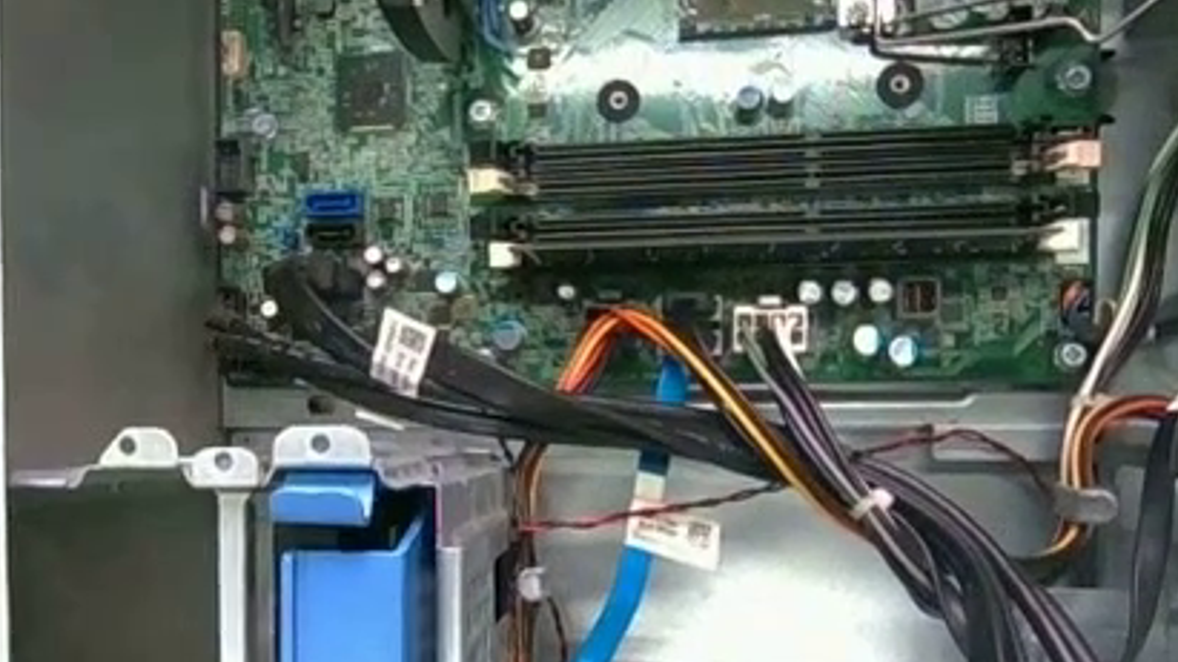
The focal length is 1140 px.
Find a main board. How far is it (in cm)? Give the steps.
Location: (589, 32)
Endpoints: (222, 74), (1102, 74)
Size in the image = 1102 - 222 = 880 px
Real size ~ 24.5 cm
Distance from the camera = focal length * real size / size in the image = 1140 * 24.5 / 880 = 31.7 cm
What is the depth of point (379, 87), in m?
0.336
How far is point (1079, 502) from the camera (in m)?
0.275
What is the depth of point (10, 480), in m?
0.204
